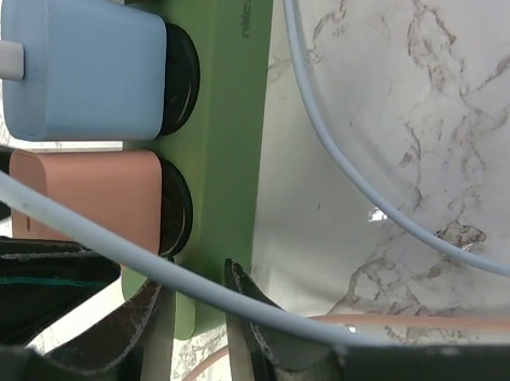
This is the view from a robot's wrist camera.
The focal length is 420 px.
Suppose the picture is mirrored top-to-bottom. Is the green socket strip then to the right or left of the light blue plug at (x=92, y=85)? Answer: right
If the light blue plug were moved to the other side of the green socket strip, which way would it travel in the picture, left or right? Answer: right
